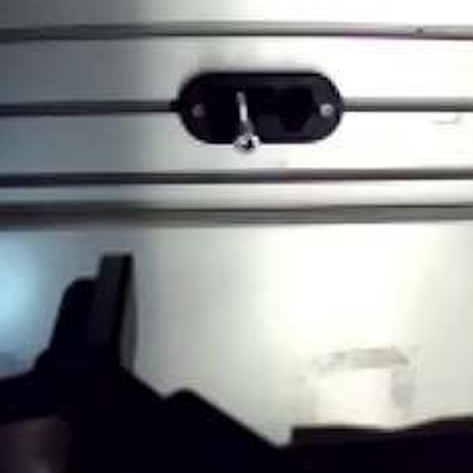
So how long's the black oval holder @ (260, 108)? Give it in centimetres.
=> 10.9 cm
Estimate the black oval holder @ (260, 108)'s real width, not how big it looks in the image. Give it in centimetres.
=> 4.4 cm
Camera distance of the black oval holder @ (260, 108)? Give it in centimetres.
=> 47.9 cm
